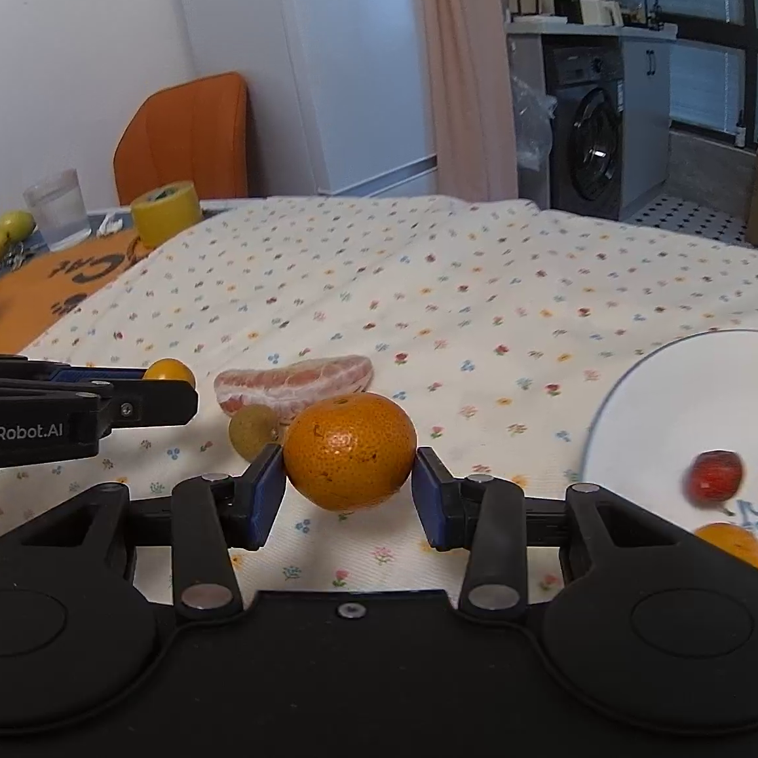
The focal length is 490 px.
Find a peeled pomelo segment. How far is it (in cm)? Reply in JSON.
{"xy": [295, 383], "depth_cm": 24.6}
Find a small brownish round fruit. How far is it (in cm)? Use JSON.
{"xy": [254, 429], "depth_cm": 22.6}
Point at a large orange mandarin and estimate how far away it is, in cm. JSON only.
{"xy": [351, 460], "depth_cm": 12.7}
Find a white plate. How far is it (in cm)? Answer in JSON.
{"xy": [665, 379], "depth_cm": 18.5}
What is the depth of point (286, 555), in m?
0.187
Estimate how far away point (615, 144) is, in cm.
163.2
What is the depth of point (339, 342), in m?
0.304
